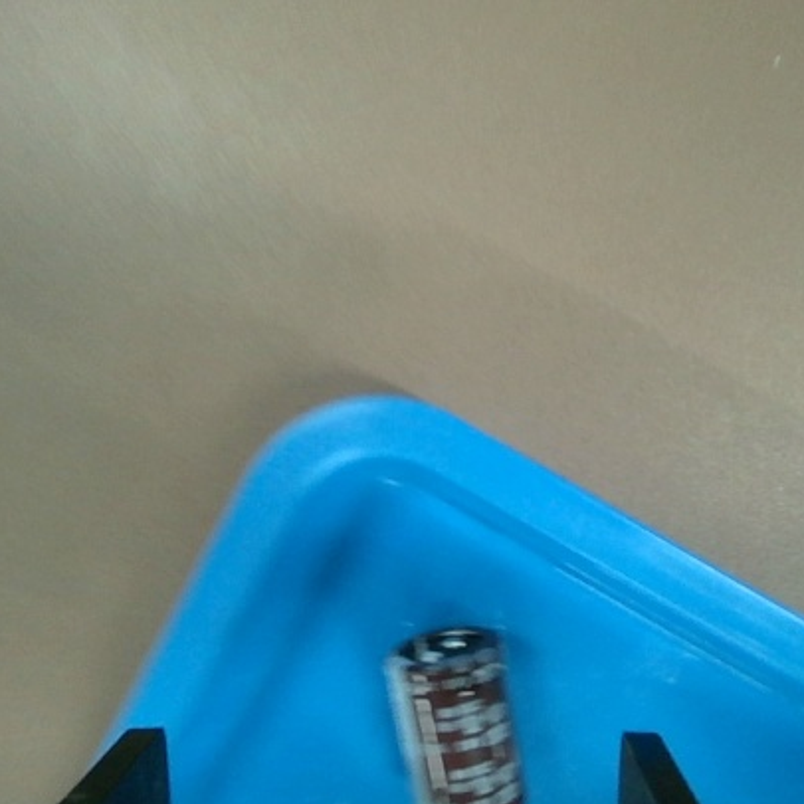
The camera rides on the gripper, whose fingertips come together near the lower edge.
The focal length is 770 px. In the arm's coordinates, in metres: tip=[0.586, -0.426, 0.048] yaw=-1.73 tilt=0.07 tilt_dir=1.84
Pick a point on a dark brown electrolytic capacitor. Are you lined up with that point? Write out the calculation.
Dark brown electrolytic capacitor: pixel (456, 729)
Where the gripper would land: (406, 727)
Offset right in the image: about 0.012 m
Offset up in the image: about 0.000 m
Image right, in the arm's axes = (cos(yaw), sin(yaw)) = (cos(-1.73), sin(-1.73)) = (-0.159, -0.987)
Image up, in the arm's axes = (-sin(yaw), cos(yaw)) = (0.987, -0.159)
Move = offset right * image right + offset up * image up = 0.012 * (-0.159, -0.987) + 0.000 * (0.987, -0.159) = (-0.002, -0.012) m
Target = tip + move = (0.586, -0.426) + (-0.002, -0.012) = (0.584, -0.438) m
Distance to move = sqrt((-0.002)^2 + (-0.012)^2) = 0.012 m
Lined up (within 0.02 m)? 0.012 < 0.02, so yes
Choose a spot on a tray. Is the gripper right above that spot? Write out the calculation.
Tray: pixel (317, 535)
Where the gripper would land: (406, 727)
Offset right in the image: about -0.023 m
Offset up in the image: about 0.045 m
Image right, in the arm's axes = (cos(yaw), sin(yaw)) = (cos(-1.73), sin(-1.73)) = (-0.159, -0.987)
Image up, in the arm's axes = (-sin(yaw), cos(yaw)) = (0.987, -0.159)
Move = offset right * image right + offset up * image up = -0.023 * (-0.159, -0.987) + 0.045 * (0.987, -0.159) = (0.048, 0.016) m
Target = tip + move = (0.586, -0.426) + (0.048, 0.016) = (0.634, -0.410) m
Distance to move = sqrt(0.048^2 + 0.016^2) = 0.051 m
Lined up (within 0.02 m)? 0.051 >= 0.02, so no
